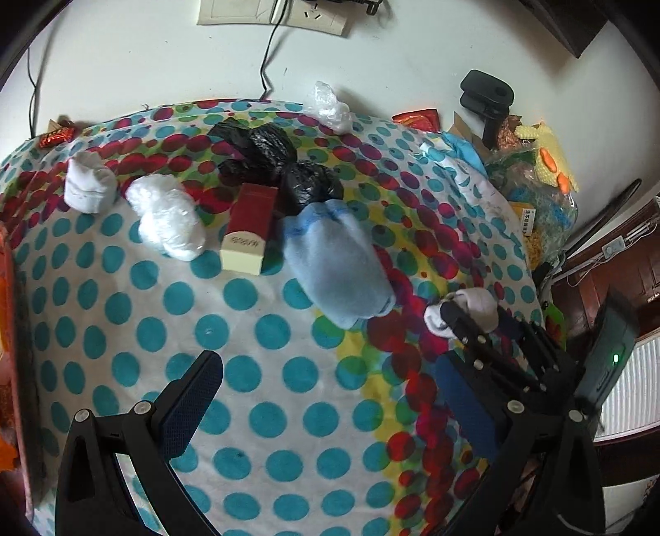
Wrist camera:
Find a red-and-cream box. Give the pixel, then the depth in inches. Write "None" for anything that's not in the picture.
(250,231), 6 in
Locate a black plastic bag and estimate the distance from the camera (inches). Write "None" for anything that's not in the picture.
(274,165), 8 in
